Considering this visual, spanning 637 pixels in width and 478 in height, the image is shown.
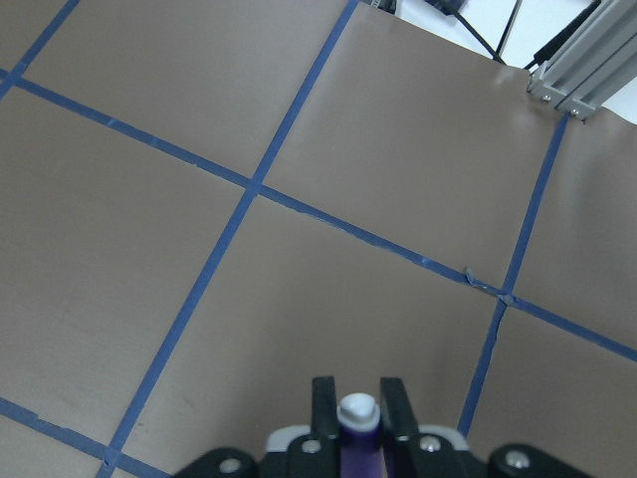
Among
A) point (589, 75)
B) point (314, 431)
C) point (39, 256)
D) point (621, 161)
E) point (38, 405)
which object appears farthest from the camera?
point (621, 161)

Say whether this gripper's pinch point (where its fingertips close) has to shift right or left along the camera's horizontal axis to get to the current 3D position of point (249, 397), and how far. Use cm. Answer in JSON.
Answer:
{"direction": "left", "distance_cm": 6.9}

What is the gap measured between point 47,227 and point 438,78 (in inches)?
15.25

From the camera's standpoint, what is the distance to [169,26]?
1.471 ft

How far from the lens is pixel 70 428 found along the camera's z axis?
0.339 metres

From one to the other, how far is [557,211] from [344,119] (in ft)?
0.728

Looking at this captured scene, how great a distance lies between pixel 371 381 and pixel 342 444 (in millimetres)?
237

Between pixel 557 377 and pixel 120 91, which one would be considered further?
pixel 120 91

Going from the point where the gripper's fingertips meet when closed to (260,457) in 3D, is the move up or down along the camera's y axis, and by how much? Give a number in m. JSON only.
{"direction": "down", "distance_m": 0.108}

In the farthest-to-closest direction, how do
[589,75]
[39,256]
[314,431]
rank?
[589,75]
[39,256]
[314,431]

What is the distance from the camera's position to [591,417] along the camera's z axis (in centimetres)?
38.6

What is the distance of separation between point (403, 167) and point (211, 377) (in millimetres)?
251

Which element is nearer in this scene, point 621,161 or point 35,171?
point 35,171

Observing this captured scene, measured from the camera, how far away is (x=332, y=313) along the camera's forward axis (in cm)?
38.7

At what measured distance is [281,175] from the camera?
1.367ft

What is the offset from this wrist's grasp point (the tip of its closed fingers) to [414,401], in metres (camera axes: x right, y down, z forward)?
(0.062, 0.074, 0.213)

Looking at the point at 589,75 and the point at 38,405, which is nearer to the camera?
the point at 38,405

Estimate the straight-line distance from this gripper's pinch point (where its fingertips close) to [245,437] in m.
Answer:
0.224

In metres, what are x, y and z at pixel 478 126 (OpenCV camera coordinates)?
(0.154, -0.110, 0.456)

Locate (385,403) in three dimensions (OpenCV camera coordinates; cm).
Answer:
(1.9, 5.0, 13.9)

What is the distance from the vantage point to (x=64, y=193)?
1.277ft

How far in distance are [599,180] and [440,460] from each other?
1.441 ft

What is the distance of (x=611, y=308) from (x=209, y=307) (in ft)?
1.173

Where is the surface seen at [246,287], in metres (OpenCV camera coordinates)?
(-0.064, 0.041, 0.384)

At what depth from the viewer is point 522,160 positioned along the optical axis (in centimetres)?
45.0

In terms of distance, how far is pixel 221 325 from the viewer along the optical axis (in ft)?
1.225

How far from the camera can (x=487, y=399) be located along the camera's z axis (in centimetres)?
38.1
